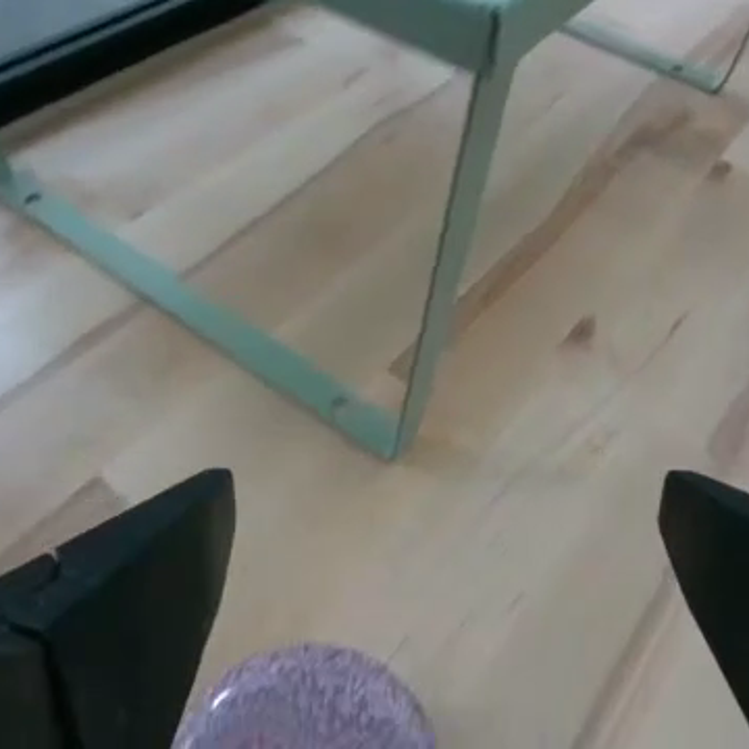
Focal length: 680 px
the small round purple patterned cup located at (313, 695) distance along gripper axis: 1.1 inches
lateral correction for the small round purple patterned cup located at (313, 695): Left
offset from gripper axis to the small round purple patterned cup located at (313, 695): Left 1.1 inches, down 2.8 inches
